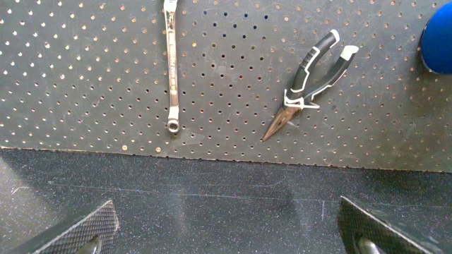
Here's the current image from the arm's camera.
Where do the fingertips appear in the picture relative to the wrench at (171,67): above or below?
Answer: Below.
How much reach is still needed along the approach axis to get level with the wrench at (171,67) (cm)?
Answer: Approximately 23.0 centimetres.
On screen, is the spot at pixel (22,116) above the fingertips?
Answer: Yes.
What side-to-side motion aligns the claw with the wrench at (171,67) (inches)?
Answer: 3.2 inches left.
